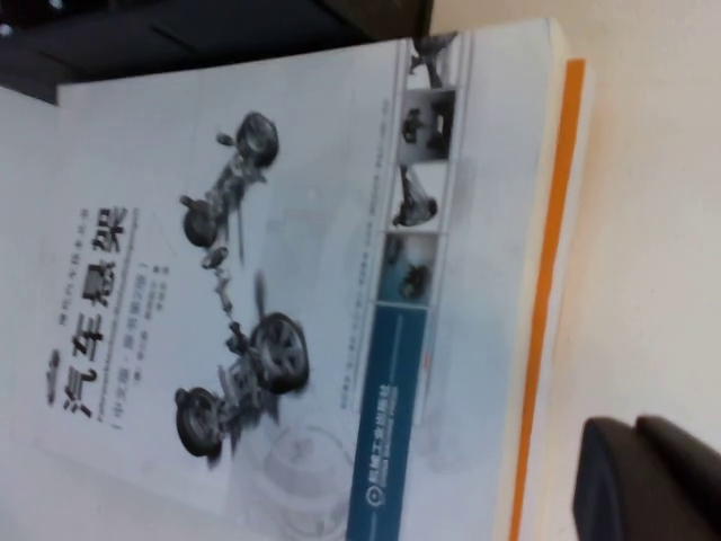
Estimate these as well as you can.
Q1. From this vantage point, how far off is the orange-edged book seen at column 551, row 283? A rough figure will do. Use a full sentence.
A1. The orange-edged book seen at column 551, row 283 lies at roughly 9in from the camera.

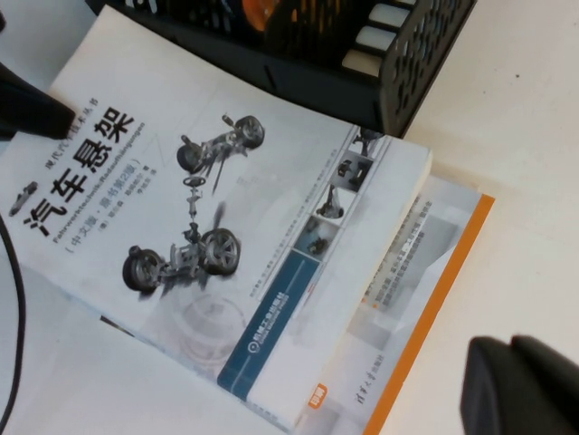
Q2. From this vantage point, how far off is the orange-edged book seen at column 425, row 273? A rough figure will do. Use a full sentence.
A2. The orange-edged book seen at column 425, row 273 lies at roughly 13in from the camera.

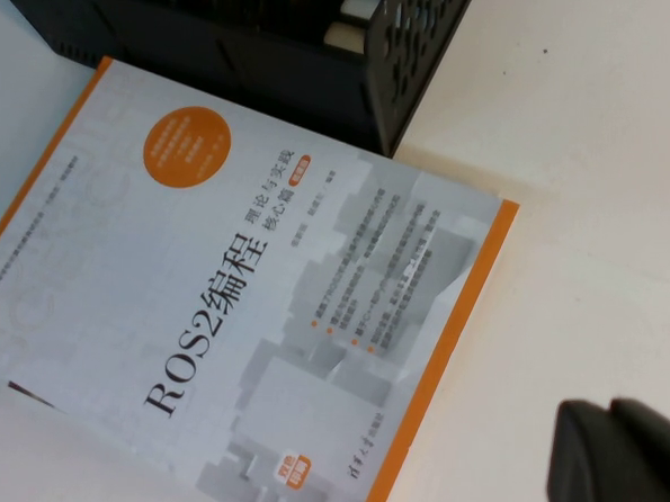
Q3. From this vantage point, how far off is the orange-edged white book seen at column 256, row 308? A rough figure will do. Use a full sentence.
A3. The orange-edged white book seen at column 256, row 308 lies at roughly 13in from the camera.

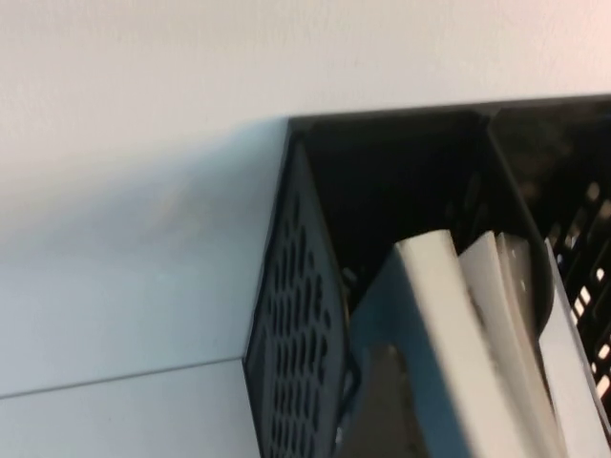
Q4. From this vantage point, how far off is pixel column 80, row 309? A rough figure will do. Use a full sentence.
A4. Pixel column 80, row 309 lies at roughly 14in from the camera.

